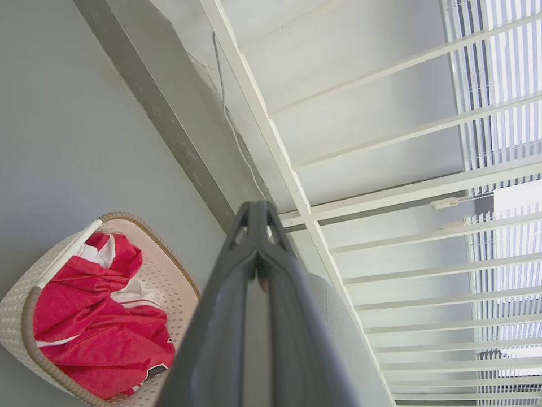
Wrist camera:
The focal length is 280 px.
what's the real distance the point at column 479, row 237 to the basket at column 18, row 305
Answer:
~124.8 cm
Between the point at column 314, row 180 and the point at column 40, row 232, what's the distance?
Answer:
~96.4 cm
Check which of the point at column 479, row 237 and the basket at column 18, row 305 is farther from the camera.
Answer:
The point at column 479, row 237
